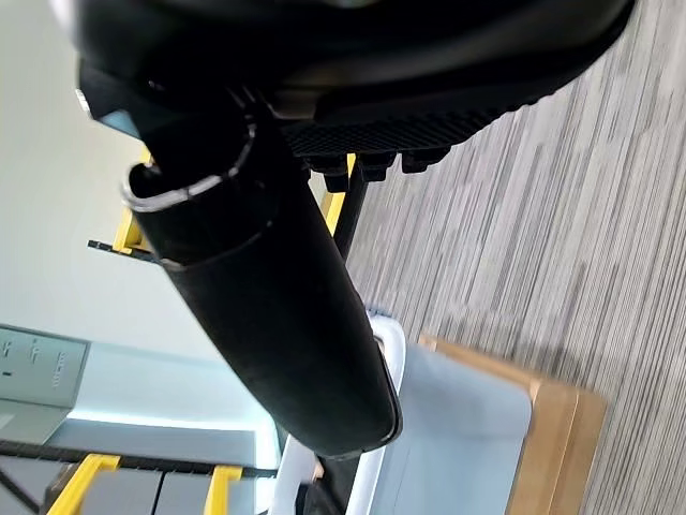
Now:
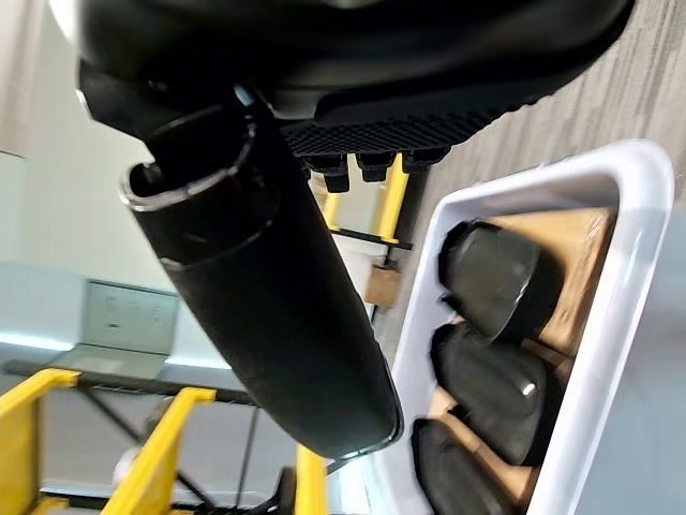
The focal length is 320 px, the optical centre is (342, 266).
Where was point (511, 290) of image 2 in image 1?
hidden
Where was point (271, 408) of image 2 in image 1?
on the gripper
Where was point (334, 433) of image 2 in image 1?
on the gripper
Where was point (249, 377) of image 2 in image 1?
on the gripper
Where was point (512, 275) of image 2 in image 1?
hidden
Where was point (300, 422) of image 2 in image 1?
on the gripper
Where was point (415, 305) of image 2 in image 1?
hidden
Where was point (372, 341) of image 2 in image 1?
on the gripper
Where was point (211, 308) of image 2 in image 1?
on the gripper
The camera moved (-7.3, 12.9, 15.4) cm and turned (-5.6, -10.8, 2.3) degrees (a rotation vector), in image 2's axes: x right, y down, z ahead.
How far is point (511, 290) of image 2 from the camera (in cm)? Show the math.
In image 1: hidden, so can't triangulate
Depth ≈ 36.6 cm
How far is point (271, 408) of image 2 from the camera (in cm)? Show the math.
In image 1: it moves with the camera, so can't triangulate
Depth ≈ 7.8 cm
